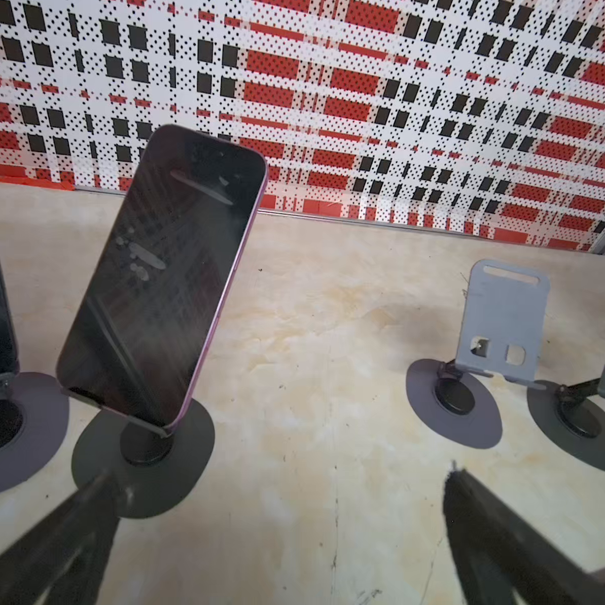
the purple-edged phone width (real): 2.8 inches.
camera depth of the grey round-based stand at column 157, row 483: 8.3 inches.
the purple-edged phone at column 140, row 335 → the grey round-based stand at column 157, row 483 length: 3.7 inches.
length estimate for the purple-edged phone: 5.7 inches.
